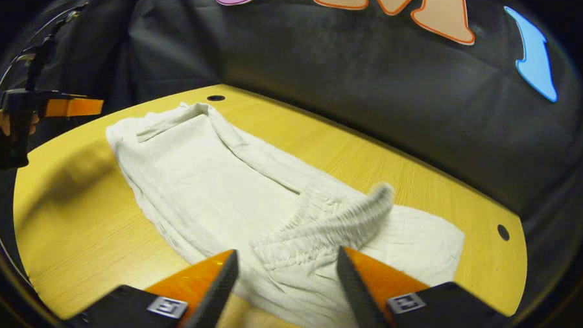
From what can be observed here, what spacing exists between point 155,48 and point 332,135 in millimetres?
949

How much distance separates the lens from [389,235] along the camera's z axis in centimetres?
21.3

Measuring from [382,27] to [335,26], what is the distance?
0.116 meters

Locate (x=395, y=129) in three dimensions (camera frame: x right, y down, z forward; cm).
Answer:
(26.8, -10.0, 48.2)

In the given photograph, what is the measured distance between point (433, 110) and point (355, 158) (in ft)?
0.746

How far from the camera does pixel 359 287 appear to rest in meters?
0.089

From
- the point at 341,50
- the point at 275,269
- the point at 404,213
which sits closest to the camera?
the point at 275,269

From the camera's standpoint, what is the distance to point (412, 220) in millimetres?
226

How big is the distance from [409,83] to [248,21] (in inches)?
19.62

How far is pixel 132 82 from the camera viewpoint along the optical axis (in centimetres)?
85.9

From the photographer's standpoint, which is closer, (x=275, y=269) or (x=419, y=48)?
(x=275, y=269)

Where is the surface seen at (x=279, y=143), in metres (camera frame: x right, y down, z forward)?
(-0.024, -0.048, 0.428)

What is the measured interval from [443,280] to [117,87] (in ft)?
4.915

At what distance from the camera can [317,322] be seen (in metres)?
0.130

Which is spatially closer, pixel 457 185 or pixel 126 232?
pixel 126 232

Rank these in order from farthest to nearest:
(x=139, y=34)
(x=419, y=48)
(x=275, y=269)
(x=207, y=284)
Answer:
(x=139, y=34) > (x=419, y=48) > (x=275, y=269) > (x=207, y=284)

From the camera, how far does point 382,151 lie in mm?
471

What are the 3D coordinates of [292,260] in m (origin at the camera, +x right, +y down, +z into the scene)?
(0.001, 0.101, 0.173)

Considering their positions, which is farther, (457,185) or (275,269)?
(457,185)

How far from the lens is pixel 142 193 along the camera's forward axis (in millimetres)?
239

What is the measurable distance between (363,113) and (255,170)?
351 mm

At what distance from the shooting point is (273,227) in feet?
0.748

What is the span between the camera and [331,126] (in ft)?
1.795
